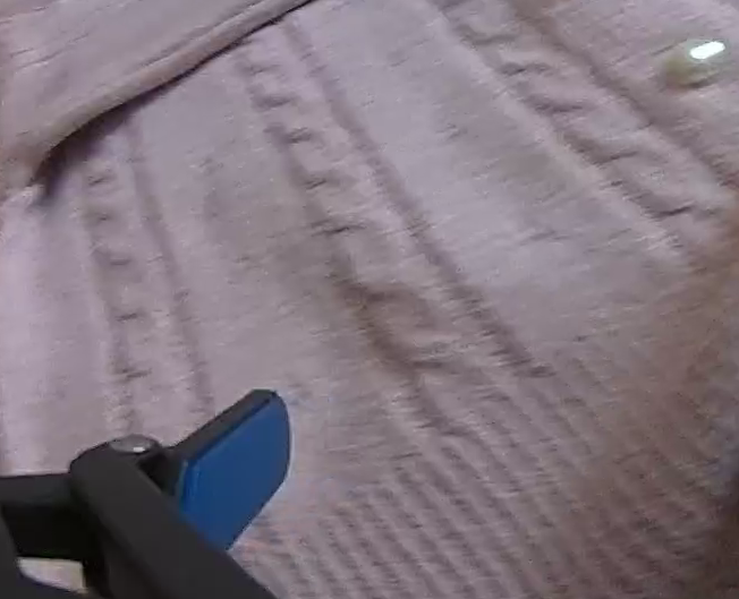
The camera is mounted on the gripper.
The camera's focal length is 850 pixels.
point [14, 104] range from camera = 33.7 centimeters
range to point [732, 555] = 13.3 centimeters
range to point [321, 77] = 27.1 centimeters
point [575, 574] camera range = 14.2 centimeters
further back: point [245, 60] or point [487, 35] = Point [245, 60]
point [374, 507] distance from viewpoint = 16.9 centimeters
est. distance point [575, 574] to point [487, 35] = 17.0 centimeters
